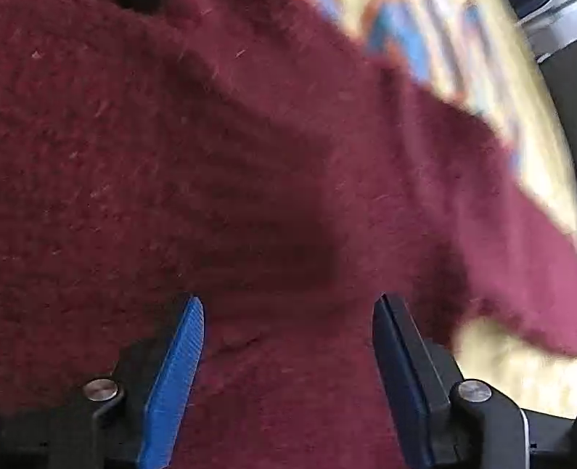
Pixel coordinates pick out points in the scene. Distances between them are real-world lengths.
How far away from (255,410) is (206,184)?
101mm

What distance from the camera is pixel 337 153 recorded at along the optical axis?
9.45 inches

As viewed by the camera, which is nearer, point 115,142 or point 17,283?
point 17,283

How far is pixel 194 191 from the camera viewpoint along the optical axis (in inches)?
7.03

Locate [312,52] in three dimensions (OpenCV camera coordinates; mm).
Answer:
(14, -105, 243)

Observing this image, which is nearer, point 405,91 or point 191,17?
point 191,17

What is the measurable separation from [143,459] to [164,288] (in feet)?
0.332

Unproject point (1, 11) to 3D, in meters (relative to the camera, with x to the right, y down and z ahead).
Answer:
(-0.117, -0.086, 0.135)

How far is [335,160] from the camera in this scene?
23.7 centimetres

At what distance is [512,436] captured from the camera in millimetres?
65

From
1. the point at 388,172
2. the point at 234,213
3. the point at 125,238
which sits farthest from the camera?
the point at 388,172

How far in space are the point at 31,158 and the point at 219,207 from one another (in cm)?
7.9

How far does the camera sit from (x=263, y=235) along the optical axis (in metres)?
0.194

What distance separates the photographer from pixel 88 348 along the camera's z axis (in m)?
0.141

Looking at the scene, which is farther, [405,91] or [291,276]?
[405,91]

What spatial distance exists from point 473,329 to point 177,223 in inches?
10.26

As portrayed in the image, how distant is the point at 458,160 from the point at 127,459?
30.7 centimetres

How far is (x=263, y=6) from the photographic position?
0.744ft

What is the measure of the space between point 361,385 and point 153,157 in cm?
15.6

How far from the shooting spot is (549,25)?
1.474 meters

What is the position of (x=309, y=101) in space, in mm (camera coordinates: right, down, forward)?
(12, -72, 235)

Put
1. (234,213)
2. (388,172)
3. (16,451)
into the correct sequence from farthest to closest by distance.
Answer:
(388,172) → (234,213) → (16,451)

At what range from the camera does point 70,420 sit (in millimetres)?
68
